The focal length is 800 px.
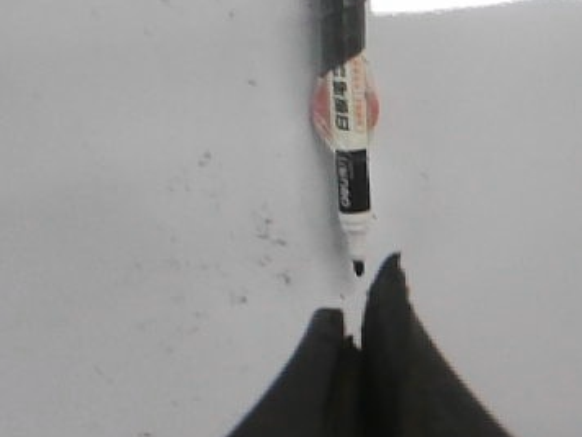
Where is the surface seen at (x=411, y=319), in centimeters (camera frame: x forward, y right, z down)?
(11.1, 1.7, 1.4)

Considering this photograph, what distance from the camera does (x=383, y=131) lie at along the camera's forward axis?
1.186 feet

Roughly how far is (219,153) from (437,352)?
0.269 metres

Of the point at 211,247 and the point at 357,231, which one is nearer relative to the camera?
the point at 357,231

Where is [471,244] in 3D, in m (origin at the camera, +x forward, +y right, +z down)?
(0.374, 0.085, 0.013)

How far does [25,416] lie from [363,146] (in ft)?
0.679

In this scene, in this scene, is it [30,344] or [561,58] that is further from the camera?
[30,344]

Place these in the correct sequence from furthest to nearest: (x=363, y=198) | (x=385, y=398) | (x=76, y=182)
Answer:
(x=76, y=182), (x=363, y=198), (x=385, y=398)

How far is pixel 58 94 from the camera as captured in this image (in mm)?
361

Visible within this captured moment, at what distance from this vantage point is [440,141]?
1.188 ft

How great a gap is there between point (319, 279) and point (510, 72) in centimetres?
13.0

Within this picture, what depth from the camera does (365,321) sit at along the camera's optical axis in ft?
0.395

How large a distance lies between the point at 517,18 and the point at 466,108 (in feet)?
0.150

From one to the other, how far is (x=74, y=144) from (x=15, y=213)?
1.63 inches

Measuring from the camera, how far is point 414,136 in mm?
362

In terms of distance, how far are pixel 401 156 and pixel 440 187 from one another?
2.4cm

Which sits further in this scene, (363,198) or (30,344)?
(30,344)

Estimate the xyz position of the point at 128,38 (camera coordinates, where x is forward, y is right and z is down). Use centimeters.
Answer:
(35.4, -7.0, -7.8)

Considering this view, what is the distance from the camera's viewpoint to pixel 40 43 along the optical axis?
1.168ft

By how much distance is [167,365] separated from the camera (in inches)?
15.40

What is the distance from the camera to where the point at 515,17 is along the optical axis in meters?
0.347

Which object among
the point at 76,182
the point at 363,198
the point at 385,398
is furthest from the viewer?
the point at 76,182

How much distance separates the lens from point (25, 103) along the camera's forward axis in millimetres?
363
